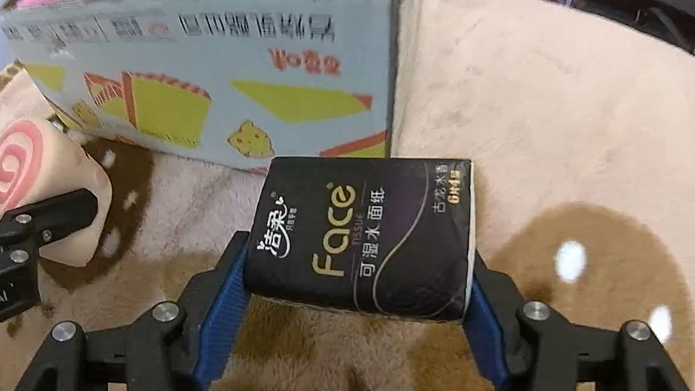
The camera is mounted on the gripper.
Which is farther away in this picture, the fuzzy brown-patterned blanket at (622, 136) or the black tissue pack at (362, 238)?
fuzzy brown-patterned blanket
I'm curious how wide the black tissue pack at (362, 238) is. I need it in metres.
0.044
